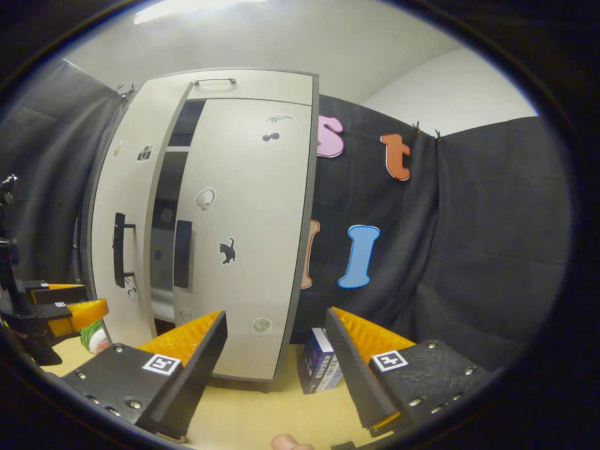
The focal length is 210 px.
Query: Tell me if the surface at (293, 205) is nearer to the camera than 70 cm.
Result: Yes.
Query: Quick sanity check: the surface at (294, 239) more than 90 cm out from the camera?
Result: No.
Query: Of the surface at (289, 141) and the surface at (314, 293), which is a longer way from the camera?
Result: The surface at (314, 293).
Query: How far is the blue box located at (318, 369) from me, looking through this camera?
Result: 42.1 cm.
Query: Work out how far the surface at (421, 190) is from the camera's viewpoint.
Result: 79.6 cm.
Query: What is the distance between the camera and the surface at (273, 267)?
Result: 38.8 cm.
